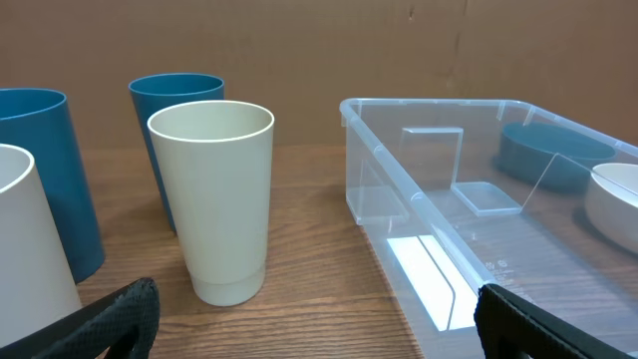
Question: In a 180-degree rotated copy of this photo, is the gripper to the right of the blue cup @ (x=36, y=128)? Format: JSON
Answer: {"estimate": "no"}

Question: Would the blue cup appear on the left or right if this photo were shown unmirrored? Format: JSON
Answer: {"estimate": "left"}

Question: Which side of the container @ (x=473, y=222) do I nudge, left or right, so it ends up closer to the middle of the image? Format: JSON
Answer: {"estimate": "right"}

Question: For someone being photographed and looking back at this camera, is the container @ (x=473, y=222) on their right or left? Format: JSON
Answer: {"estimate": "left"}

